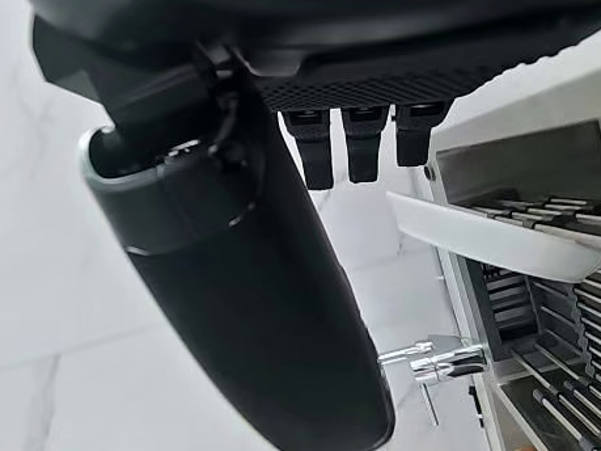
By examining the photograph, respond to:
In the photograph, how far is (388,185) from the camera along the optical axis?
2.012 feet

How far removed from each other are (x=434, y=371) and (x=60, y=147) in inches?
24.76

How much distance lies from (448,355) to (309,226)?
0.520 m

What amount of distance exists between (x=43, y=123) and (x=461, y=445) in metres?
0.841

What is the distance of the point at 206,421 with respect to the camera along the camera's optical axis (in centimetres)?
64.0

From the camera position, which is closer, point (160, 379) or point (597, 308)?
point (597, 308)

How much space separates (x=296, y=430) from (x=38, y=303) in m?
0.684

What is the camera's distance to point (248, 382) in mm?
73

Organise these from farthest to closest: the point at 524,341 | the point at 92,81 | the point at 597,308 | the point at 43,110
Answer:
the point at 43,110 → the point at 524,341 → the point at 597,308 → the point at 92,81

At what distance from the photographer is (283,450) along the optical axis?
8.1cm

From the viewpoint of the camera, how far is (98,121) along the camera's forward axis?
1.995 ft

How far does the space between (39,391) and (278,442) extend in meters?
0.721

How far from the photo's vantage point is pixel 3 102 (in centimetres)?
60.7

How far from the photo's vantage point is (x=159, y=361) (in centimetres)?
63.3

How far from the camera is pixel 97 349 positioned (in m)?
0.630

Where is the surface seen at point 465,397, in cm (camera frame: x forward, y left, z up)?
(65.0, -27.2, -28.3)

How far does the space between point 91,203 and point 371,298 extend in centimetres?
46.4

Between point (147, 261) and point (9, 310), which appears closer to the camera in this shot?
point (147, 261)

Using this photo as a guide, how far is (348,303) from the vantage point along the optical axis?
3.05 inches

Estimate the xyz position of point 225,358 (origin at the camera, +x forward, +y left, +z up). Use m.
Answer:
(0.071, 0.013, -0.024)

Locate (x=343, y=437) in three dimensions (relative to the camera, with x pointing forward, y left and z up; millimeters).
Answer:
(82, -9, -43)

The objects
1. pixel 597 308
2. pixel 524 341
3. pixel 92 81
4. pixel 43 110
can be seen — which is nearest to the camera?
pixel 92 81

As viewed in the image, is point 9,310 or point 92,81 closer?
point 92,81
